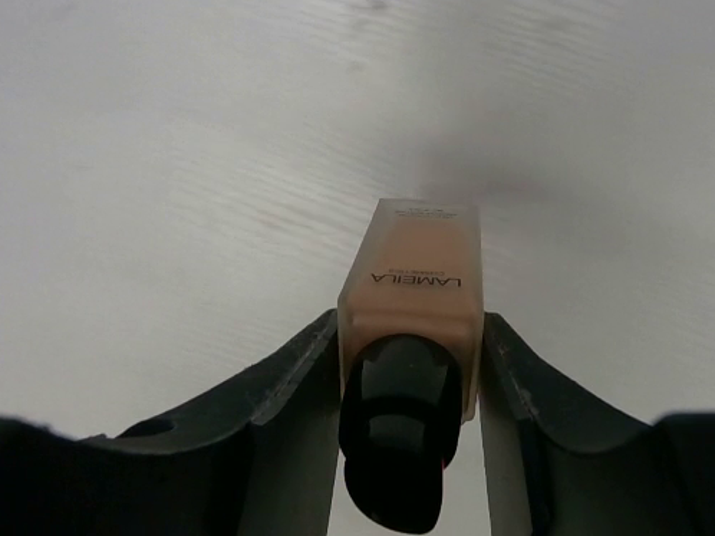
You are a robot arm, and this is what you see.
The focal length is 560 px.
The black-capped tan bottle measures 1.1 in across.
